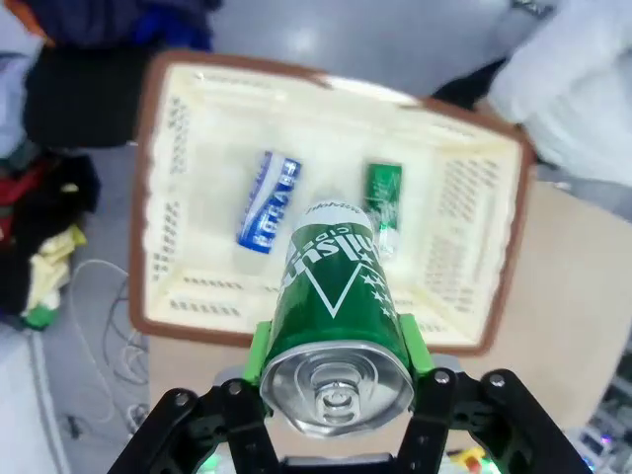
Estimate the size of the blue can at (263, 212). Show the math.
True size: about 12.5 cm
Opposite edges: (250, 249), (285, 157)
Apparent size = sqrt((285 - 250)^2 + (249 - 157)^2) = 98 px
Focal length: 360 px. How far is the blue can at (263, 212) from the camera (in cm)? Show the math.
Distance from the camera = focal length * true size / apparent size = 360 * 12.5 / 98 = 45.9 cm
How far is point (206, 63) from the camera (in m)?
0.268
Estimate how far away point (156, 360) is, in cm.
51.2
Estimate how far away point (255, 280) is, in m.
0.511
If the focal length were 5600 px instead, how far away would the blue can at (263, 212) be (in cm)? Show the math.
Distance from the camera = focal length * true size / apparent size = 5600 * 12.5 / 98 = 714.3 cm
